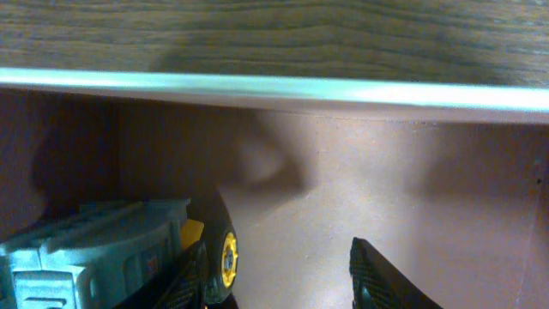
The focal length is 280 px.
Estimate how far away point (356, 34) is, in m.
0.117
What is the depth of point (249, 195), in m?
0.130
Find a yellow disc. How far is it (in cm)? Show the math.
Pixel: (229, 257)
Endpoints: (226, 287), (232, 234)
Size in pixels = sqrt((232 - 226)^2 + (287 - 234)^2) = 53 px
Physical size ≈ 2.3 cm
Depth = focal length * physical size / size in pixels = 280 * 2.3 / 53 = 12.2 cm
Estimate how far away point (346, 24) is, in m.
0.117
